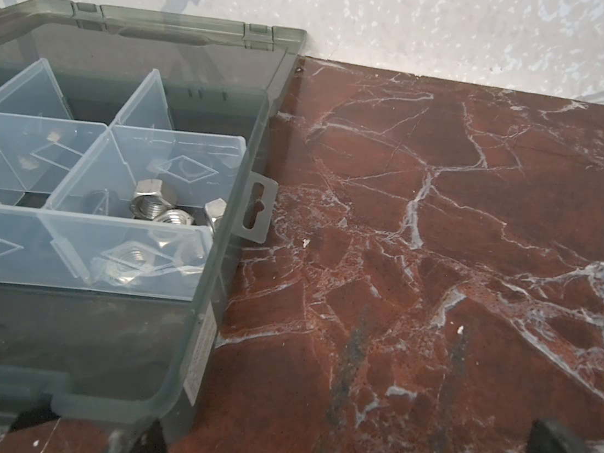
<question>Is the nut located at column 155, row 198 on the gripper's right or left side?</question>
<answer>Left.</answer>
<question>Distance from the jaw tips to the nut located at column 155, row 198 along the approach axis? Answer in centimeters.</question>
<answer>About 14.0 centimetres.</answer>
